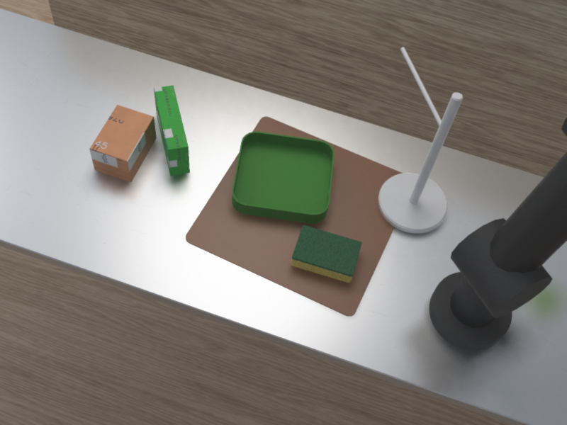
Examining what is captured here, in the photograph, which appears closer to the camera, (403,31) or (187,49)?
(403,31)

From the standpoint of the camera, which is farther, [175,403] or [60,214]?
[175,403]

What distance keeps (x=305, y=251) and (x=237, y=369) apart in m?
0.680

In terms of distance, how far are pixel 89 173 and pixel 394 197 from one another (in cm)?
59.4

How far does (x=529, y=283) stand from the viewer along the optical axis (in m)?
1.084

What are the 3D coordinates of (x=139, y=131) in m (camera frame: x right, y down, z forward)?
(-0.275, -0.155, 1.382)

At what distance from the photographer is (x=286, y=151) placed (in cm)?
146.3

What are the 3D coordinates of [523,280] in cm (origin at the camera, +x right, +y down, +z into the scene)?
(36.0, 10.3, 108.7)

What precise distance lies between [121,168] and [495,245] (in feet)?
2.285

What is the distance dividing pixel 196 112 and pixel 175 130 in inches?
5.86

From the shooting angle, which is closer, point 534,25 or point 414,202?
point 414,202

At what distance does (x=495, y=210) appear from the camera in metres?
1.433

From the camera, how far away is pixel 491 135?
1.820m

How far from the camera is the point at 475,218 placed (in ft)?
4.657

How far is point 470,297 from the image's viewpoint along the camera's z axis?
119.1 cm

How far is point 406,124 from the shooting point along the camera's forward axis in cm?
188.8

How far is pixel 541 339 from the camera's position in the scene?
129.3 centimetres

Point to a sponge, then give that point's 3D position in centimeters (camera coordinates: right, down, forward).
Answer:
[326,253], at (7.8, 7.5, 131.2)
